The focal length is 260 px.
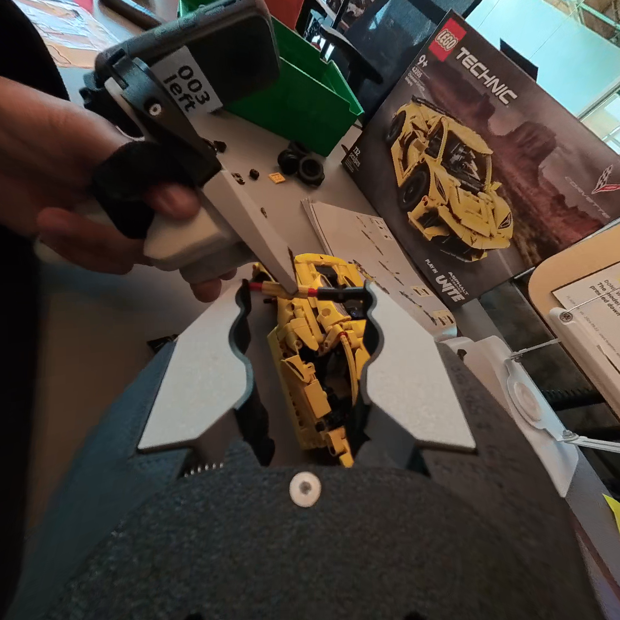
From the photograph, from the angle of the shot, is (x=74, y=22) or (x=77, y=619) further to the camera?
(x=74, y=22)

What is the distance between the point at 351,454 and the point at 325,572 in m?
0.154

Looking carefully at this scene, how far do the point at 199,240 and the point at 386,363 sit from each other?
4.05 inches

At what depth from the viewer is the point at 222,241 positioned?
129mm

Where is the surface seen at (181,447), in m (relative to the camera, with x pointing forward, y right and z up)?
(0.061, -0.030, -0.032)

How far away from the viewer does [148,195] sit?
122 mm

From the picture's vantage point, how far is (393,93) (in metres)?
0.461

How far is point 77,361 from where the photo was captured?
0.165m

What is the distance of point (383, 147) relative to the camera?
0.490 m

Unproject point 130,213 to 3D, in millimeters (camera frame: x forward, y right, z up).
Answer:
(127, -87, 47)

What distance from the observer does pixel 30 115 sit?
120 mm

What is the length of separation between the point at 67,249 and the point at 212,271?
7.7cm

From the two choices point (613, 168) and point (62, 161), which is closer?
point (62, 161)

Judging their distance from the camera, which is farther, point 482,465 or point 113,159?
point 113,159

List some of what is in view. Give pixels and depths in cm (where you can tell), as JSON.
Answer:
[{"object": "loose black tyres", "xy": [302, 164], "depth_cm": 42.1}, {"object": "green bin", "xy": [302, 100], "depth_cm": 43.1}, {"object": "counter", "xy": [100, 328], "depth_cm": 18.0}, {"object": "set box", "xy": [486, 161], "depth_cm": 39.1}, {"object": "instruction booklet", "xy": [369, 248], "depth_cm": 42.7}, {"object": "yellow car model", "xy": [315, 362]}]

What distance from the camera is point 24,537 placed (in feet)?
0.396

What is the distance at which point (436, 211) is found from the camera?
0.449 m

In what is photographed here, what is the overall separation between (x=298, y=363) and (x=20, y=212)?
0.186m
